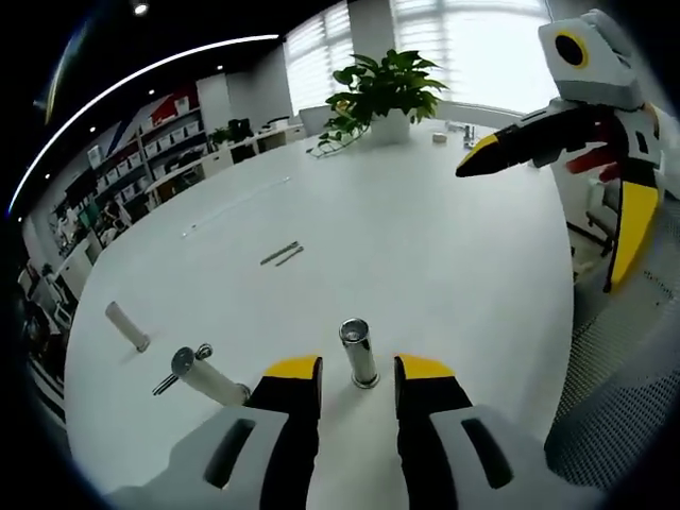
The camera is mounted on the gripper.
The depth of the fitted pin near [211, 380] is 0.095 m.
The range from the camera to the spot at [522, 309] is 0.154 m.
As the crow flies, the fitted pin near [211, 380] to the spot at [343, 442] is 0.086 m.
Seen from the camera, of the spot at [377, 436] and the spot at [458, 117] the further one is the spot at [458, 117].
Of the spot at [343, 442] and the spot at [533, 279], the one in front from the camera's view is the spot at [343, 442].
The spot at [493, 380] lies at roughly 0.117 m from the camera.
